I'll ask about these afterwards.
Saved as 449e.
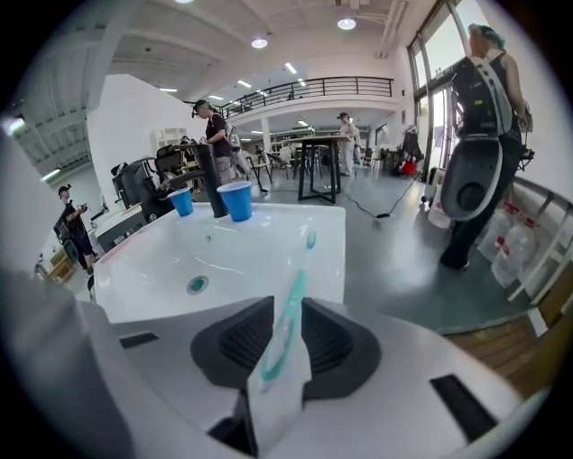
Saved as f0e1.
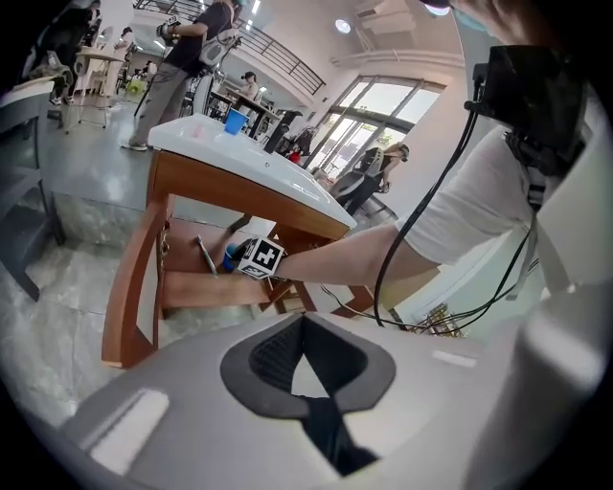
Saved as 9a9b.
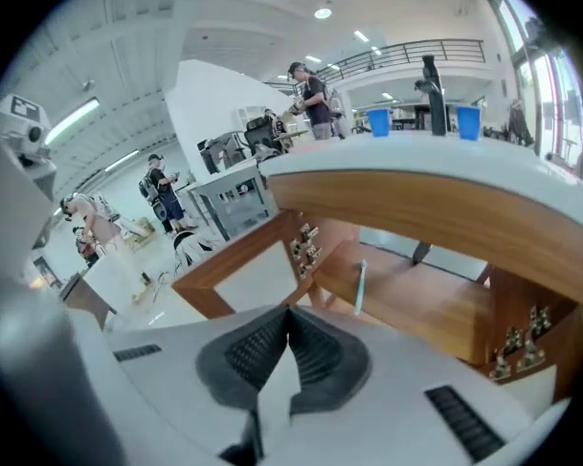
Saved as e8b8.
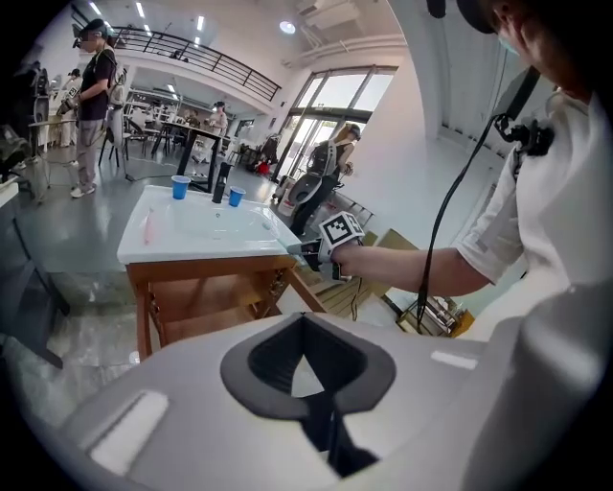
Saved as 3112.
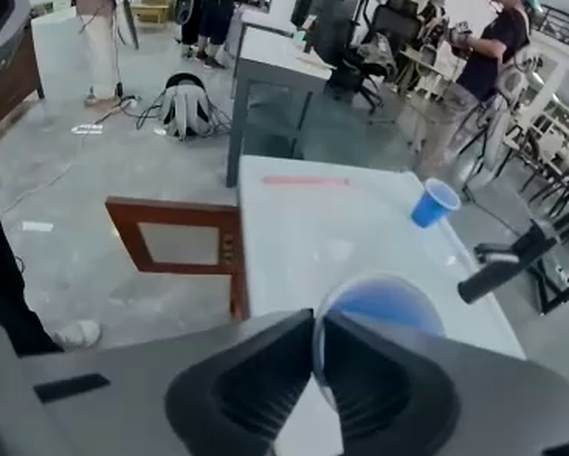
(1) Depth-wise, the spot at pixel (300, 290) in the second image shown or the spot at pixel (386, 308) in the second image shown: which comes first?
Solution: The spot at pixel (300, 290) in the second image shown
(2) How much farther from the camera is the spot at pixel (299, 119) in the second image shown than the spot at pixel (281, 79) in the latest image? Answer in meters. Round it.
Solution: 3.40 metres
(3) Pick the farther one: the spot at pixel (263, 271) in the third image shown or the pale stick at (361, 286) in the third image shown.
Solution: The pale stick at (361, 286) in the third image shown
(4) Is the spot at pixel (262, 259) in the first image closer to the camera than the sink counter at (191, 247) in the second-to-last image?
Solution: Yes
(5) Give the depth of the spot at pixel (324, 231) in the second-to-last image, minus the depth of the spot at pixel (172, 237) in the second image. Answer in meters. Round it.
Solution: -0.07 metres
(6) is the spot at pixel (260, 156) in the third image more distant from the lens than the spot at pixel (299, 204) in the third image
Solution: Yes
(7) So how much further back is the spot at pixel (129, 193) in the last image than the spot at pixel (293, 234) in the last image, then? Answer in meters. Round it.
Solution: About 0.87 metres
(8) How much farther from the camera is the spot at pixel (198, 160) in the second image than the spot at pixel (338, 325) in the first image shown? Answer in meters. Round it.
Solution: 0.12 metres
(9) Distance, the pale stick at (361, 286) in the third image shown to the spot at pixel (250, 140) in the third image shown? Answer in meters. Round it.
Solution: About 2.69 metres
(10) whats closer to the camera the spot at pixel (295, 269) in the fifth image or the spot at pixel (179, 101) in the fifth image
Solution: The spot at pixel (295, 269) in the fifth image
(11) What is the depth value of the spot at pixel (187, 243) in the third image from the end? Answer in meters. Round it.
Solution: About 1.18 metres
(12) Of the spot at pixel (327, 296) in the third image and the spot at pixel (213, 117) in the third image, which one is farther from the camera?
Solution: The spot at pixel (213, 117) in the third image
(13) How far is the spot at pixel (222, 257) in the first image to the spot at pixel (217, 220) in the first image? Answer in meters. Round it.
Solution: About 0.15 metres
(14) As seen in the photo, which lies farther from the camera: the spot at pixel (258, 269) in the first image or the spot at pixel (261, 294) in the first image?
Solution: The spot at pixel (258, 269) in the first image
